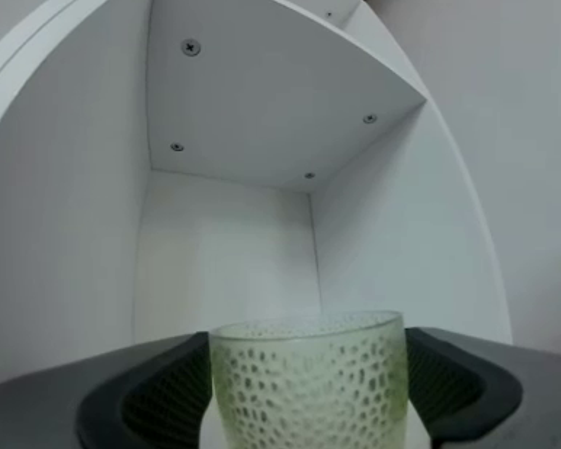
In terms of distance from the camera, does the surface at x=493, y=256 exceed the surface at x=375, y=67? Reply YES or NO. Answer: NO
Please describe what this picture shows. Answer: The picture shows a translucent, pale green cup with a dimpled texture between two black gripper fingers, in front of a white shelving unit viewed from below.
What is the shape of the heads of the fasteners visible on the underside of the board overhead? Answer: Round
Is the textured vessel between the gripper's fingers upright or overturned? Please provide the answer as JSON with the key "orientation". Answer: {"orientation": "upright"}
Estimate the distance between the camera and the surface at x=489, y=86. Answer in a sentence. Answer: In this image, the depth of the surface at x=489, y=86 is roughly 32.6 cm.
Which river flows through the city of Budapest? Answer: The Danube flows through Budapest.
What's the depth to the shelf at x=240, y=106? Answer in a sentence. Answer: The shelf at x=240, y=106 has a depth from the camera of 19.7 cm.
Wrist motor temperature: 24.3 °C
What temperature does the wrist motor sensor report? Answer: 24.3 °C
